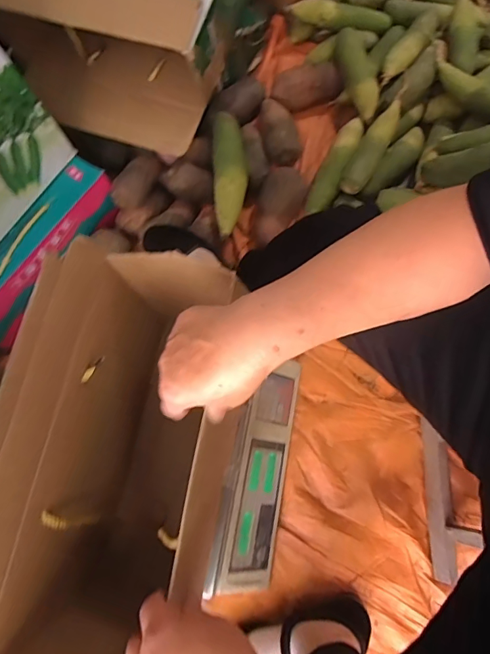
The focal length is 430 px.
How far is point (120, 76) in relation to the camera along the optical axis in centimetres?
74.8

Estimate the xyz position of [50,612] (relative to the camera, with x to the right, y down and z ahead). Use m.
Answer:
(-0.184, 0.270, 0.454)

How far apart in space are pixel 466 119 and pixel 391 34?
0.795ft

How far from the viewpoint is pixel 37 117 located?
0.62 m

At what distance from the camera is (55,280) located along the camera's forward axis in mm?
354

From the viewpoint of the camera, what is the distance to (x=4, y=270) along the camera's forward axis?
68.1cm

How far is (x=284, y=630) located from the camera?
612 millimetres

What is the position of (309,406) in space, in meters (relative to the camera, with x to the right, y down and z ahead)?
(0.112, 0.129, 0.737)

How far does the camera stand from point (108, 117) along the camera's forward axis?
0.74 m

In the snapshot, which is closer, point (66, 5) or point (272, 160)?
point (66, 5)

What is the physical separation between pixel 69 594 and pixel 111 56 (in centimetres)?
82.6

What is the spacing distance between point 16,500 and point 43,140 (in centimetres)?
54.2

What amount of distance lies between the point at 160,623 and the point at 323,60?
0.94 metres

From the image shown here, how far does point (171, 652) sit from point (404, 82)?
88.4 centimetres

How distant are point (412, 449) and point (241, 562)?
31.9 cm

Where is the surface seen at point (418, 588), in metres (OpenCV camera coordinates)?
(0.265, 0.389, 0.679)

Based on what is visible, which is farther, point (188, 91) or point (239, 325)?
point (188, 91)

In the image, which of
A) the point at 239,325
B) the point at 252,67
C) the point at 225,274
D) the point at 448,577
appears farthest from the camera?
the point at 252,67

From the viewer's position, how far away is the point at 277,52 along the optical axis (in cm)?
91.1

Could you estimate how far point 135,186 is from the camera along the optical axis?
73.8cm

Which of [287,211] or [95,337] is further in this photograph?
[287,211]

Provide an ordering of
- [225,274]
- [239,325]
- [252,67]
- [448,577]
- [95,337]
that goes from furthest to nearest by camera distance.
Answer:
[252,67]
[448,577]
[95,337]
[225,274]
[239,325]

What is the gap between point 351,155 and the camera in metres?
0.76
